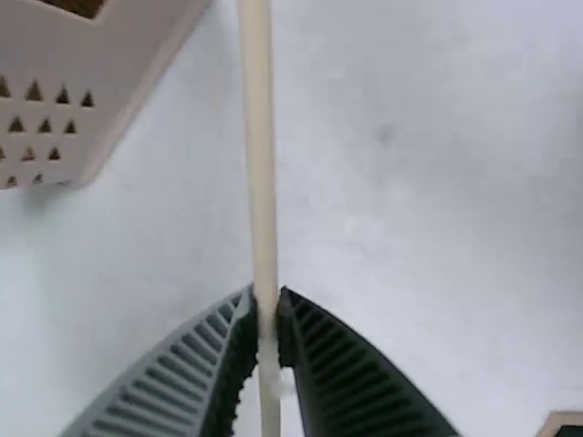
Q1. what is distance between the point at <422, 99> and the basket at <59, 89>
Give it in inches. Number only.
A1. 5.8

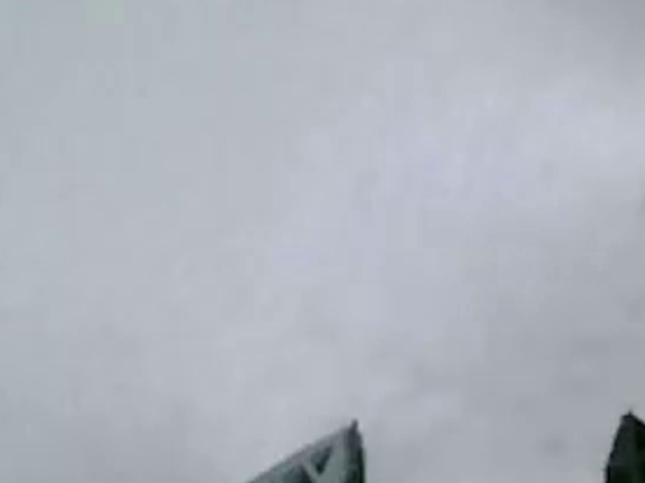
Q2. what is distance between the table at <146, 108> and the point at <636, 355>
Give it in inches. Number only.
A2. 6.5

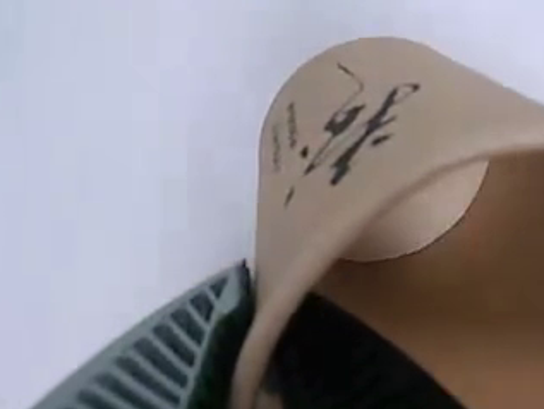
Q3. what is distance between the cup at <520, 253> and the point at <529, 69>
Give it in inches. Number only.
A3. 2.8

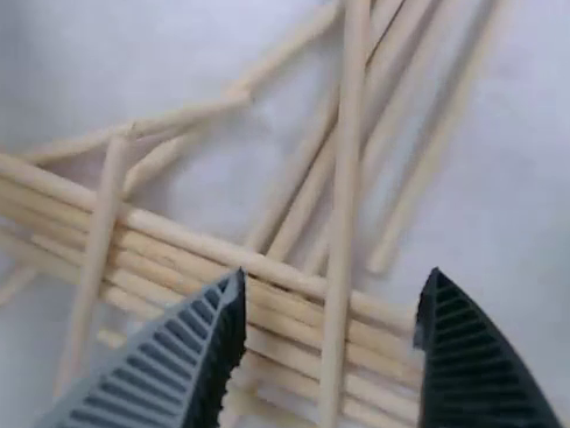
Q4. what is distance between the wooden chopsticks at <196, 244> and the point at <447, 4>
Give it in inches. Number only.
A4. 3.5

